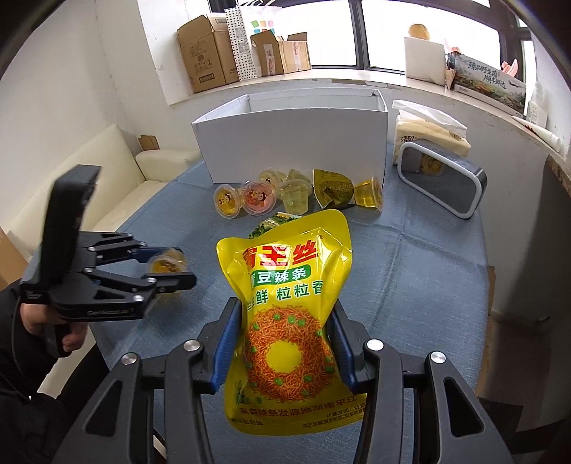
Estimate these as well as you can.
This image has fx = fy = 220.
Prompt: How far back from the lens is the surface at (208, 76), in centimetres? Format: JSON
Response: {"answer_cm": 72.9}

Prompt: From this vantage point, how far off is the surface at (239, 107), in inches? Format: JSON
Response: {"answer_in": 15.6}

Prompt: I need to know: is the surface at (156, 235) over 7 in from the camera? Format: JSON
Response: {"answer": true}

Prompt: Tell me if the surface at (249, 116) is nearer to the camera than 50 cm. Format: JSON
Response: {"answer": true}

